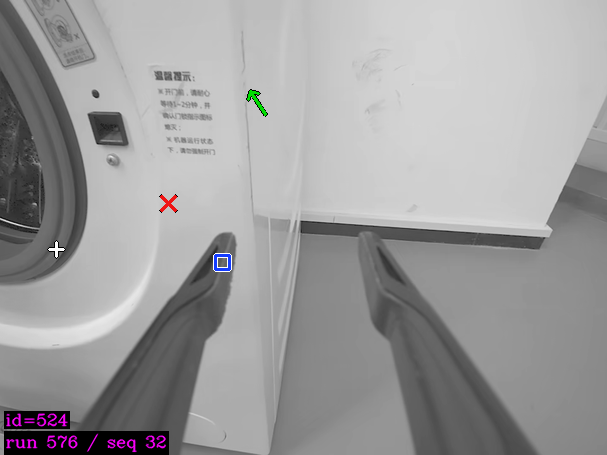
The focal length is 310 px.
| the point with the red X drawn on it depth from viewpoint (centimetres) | 21.0 |
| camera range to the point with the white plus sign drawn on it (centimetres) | 26.9 |
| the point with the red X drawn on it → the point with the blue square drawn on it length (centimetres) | 13.7 |
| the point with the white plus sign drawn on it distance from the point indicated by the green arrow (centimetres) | 23.4 |
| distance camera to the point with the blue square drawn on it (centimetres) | 9.4 |
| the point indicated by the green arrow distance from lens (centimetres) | 18.0 |
